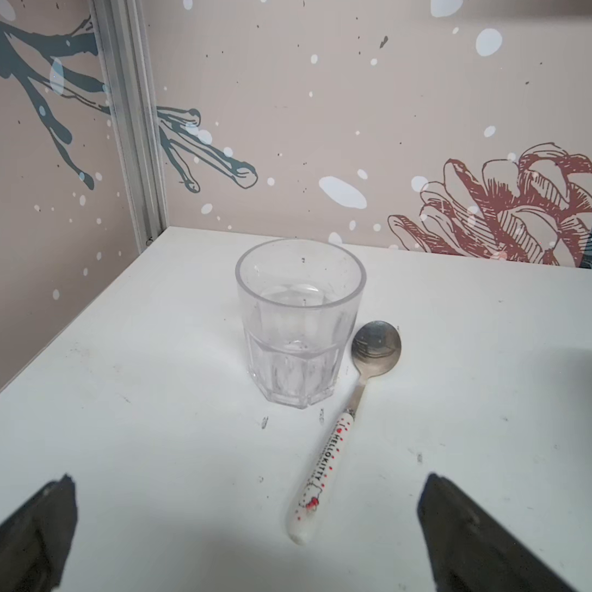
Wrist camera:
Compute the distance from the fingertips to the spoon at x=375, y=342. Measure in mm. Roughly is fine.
About 212mm straight-line.
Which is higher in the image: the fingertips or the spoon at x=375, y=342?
The spoon at x=375, y=342 is higher in the image.
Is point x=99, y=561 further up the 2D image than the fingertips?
No.
